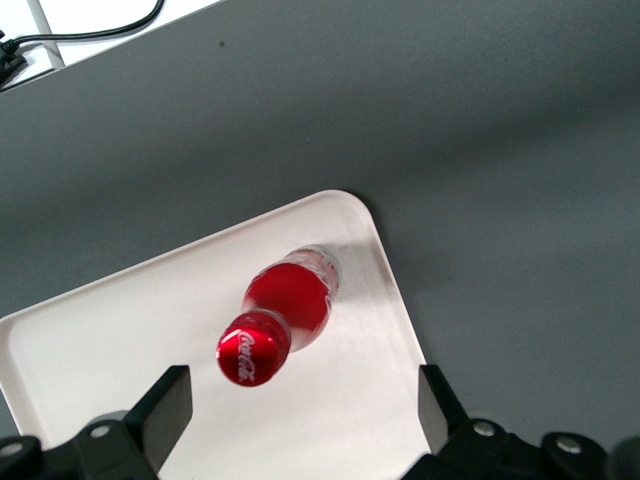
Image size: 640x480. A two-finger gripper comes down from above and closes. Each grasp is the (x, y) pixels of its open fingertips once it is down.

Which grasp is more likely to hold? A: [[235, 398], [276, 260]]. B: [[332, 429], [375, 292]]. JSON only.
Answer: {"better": "A", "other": "misses"}

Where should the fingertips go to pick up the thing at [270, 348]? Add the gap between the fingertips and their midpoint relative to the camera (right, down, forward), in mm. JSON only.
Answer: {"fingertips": [[269, 256], [277, 407]], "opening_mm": 78, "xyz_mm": [-26, 47, 194]}

